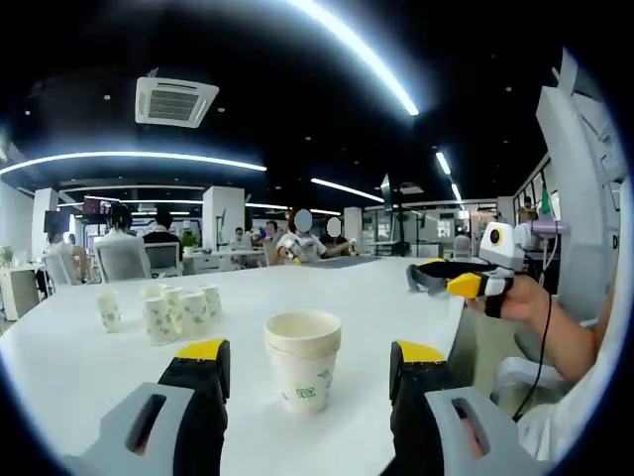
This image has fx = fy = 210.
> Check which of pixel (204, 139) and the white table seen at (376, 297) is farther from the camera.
pixel (204, 139)
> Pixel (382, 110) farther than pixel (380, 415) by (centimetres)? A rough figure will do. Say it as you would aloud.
two hundred twenty-one centimetres
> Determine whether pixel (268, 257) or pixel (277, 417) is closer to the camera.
pixel (277, 417)
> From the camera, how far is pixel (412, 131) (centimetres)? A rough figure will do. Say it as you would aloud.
two hundred seventy-seven centimetres
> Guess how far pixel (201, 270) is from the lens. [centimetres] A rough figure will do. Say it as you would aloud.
two hundred forty-four centimetres
